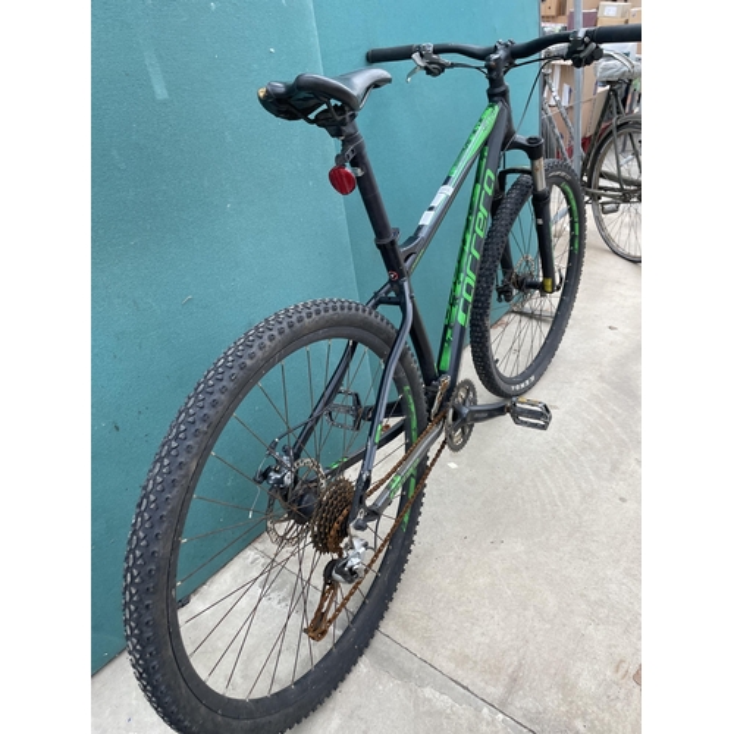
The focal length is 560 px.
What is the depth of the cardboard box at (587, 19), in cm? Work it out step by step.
Opposite edges: (567, 20), (597, 19)
Physical size ≈ 26.2 cm
Apparent size = sqrt((597 - 567)^2 + (20 - 19)^2) = 30 px
Depth = focal length * physical size / apparent size = 560 * 26.2 / 30 = 489.1 cm
